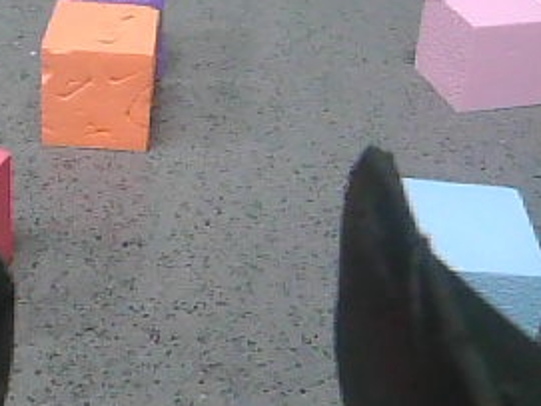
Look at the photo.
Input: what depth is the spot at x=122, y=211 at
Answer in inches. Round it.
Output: ~20 in
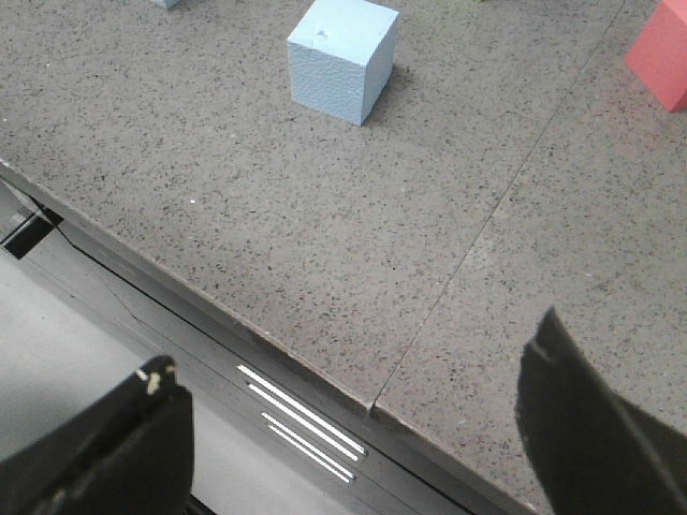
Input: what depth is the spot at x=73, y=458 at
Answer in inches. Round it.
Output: ~3 in
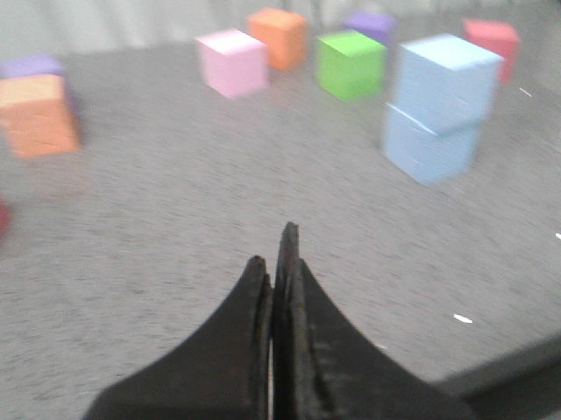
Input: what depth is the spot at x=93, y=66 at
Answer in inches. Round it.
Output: ~26 in
